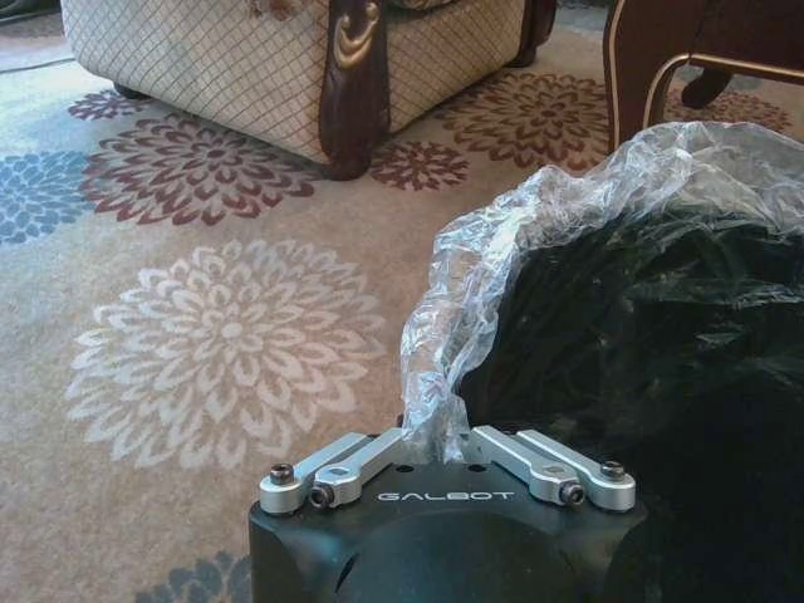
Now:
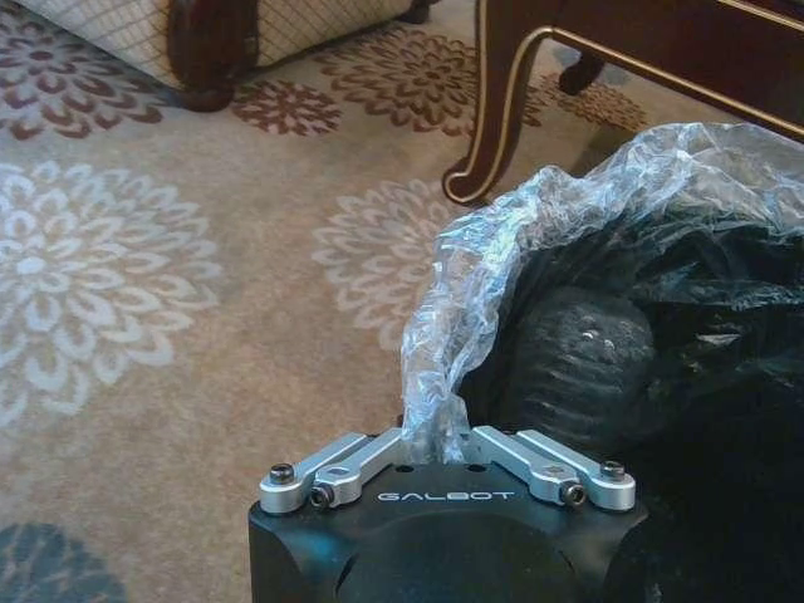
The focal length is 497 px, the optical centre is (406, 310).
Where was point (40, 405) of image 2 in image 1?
[256, 450]
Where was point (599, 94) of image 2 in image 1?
[730, 103]
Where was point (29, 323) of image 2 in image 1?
[237, 379]
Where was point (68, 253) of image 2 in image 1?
[258, 317]
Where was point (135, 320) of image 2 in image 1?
[319, 372]
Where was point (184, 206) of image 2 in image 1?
[344, 267]
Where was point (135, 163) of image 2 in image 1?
[298, 234]
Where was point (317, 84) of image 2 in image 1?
[441, 140]
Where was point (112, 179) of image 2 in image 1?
[283, 249]
